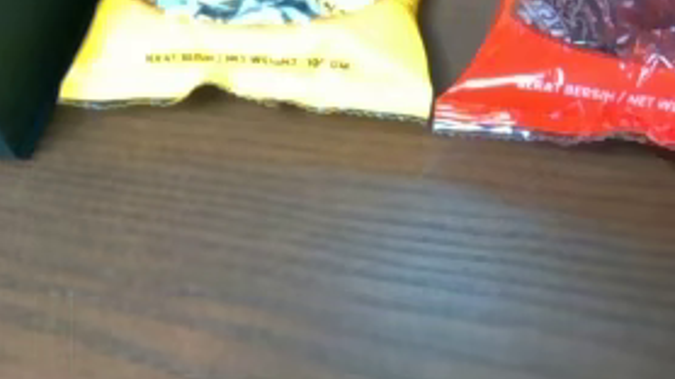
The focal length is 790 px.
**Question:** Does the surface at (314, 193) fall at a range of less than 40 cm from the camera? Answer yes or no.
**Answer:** Yes

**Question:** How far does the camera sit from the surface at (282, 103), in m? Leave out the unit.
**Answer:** 0.232

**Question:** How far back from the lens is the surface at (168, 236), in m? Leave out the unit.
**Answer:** 0.221

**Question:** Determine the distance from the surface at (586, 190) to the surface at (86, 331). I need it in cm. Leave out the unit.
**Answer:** 14.2

